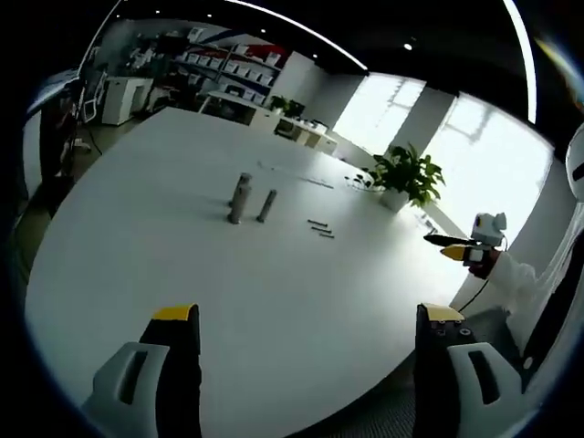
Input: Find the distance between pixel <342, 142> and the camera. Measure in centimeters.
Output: 374.2
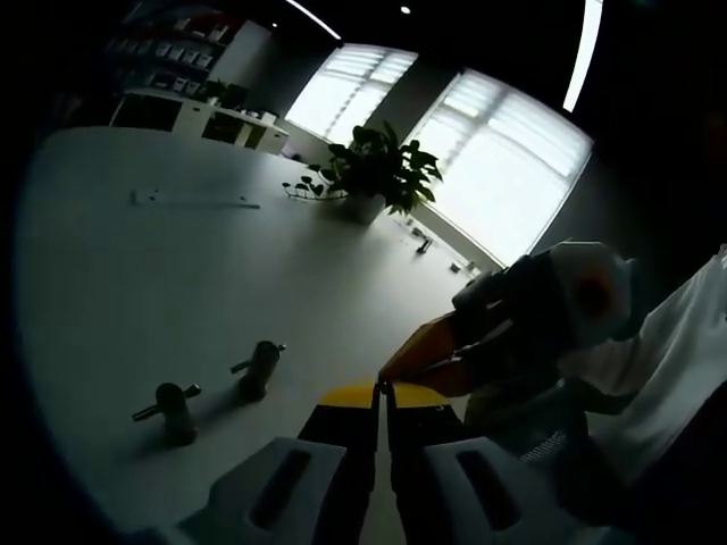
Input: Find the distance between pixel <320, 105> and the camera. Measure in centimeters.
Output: 290.1
